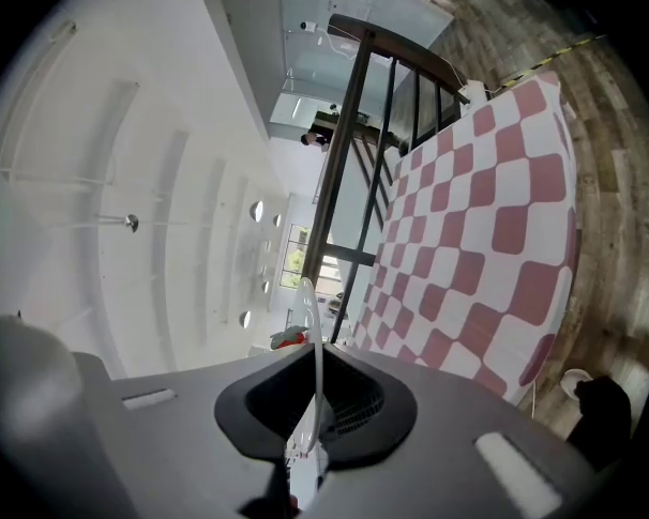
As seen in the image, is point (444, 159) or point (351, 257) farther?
point (351, 257)

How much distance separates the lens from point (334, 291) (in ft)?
21.777

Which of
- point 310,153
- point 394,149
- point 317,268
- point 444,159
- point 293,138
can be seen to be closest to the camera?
point 444,159

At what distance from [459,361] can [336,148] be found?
83.9 centimetres

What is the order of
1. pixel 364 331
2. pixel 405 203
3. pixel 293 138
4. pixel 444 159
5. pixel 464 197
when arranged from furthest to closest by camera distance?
pixel 293 138 > pixel 364 331 > pixel 405 203 > pixel 444 159 > pixel 464 197

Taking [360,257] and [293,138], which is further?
[293,138]

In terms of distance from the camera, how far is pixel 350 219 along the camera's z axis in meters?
2.116

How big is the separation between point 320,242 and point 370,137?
224.8cm

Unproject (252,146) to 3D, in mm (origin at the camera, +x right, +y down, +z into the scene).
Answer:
(-1395, -2222, 2627)

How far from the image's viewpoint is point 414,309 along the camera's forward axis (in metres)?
0.387

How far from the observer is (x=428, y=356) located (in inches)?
11.68

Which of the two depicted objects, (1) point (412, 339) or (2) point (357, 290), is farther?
(2) point (357, 290)

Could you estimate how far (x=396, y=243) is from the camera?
0.536 meters

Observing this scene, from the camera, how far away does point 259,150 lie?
2776 mm

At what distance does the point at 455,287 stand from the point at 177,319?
4.582 metres

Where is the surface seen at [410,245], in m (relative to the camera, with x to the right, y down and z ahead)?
(0.261, -0.043, 0.458)

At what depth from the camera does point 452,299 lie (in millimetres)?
284

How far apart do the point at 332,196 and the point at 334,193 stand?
1.8 centimetres

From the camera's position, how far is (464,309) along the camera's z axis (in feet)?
0.819

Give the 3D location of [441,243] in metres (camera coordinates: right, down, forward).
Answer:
(0.282, -0.039, 0.342)

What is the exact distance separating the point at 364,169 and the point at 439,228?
2.106 metres

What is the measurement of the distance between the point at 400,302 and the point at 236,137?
3.502 meters

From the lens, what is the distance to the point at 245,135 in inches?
89.27
